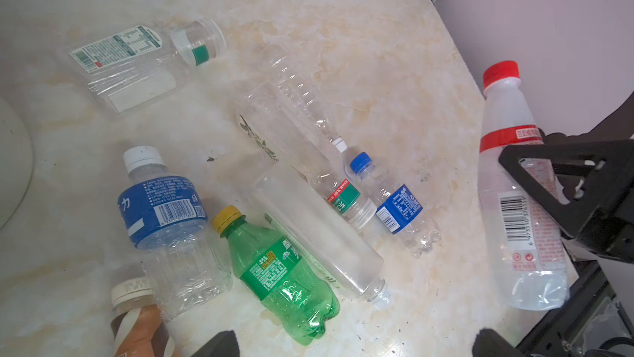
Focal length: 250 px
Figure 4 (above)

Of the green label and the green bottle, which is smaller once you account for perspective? green label
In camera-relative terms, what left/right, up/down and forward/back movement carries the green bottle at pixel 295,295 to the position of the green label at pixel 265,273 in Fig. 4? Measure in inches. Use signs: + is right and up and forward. -1.1, 0.9, -0.3
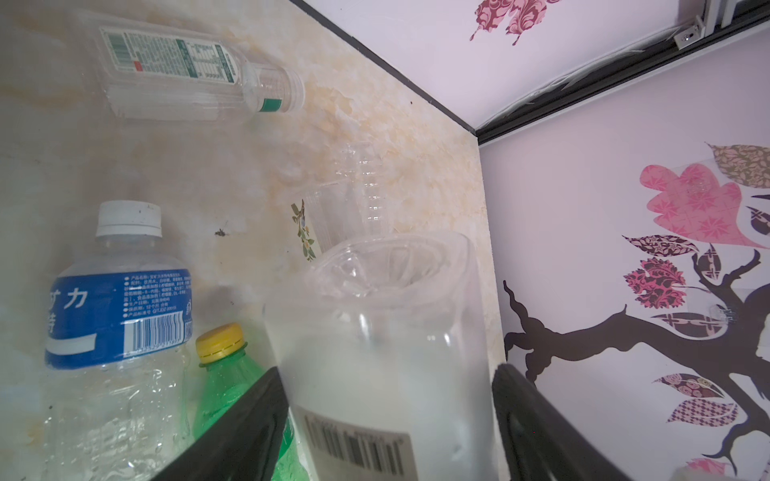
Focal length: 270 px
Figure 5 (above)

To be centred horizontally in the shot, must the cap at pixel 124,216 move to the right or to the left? right
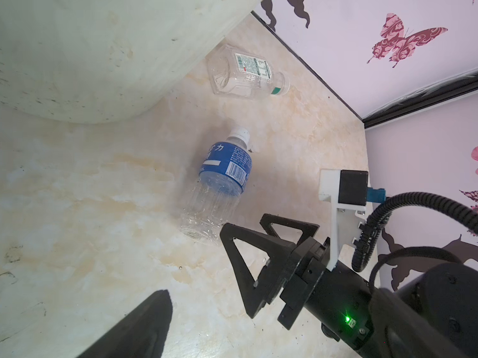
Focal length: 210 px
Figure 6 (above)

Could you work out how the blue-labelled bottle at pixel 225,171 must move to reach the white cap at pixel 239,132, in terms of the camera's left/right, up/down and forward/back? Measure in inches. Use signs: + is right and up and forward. 0.4, 2.2, 1.9
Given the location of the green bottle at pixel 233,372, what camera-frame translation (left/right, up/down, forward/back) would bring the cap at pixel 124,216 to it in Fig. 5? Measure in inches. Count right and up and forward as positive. 1.9, -4.2, 1.3
